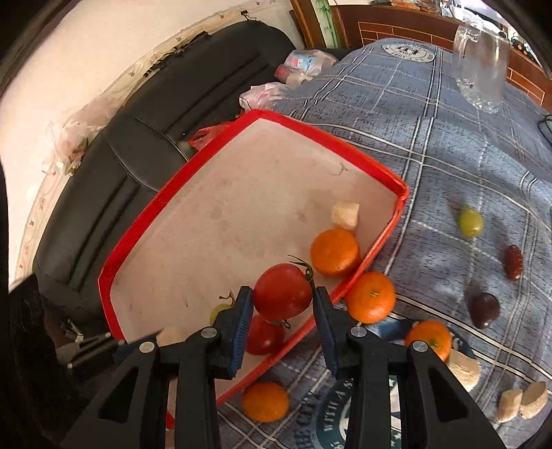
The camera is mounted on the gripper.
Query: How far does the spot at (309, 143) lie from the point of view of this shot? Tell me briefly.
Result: Somewhere near 0.206 m.
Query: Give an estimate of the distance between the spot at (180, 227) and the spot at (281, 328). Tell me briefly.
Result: Looks like 0.156 m.
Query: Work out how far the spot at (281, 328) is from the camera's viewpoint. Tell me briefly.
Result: 0.138 m.
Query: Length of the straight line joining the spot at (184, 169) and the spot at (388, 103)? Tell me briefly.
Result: Close to 0.281 m.
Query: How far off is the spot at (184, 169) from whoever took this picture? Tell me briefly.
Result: Maybe 0.216 m.
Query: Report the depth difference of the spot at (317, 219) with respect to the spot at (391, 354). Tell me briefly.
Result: by 0.116 m
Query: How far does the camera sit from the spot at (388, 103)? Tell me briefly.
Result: 0.223 m from the camera.
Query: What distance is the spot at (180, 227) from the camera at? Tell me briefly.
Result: Estimated at 0.217 m.
